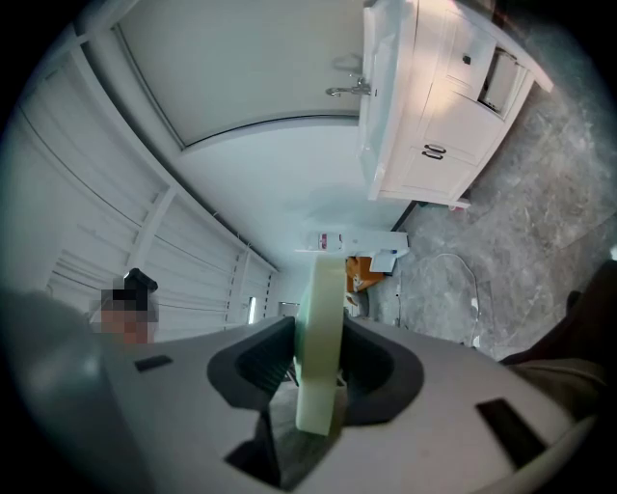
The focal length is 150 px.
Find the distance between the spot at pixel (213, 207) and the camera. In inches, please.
Approximately 72.5 inches
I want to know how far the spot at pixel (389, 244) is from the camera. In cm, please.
Approximately 170.6 centimetres
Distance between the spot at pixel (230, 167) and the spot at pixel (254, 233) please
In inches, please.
Approximately 57.9 inches
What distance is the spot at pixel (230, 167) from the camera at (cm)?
Approximately 120.9 centimetres
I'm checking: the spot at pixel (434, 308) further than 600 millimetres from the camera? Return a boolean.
True
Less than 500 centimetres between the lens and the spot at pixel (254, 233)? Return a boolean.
True
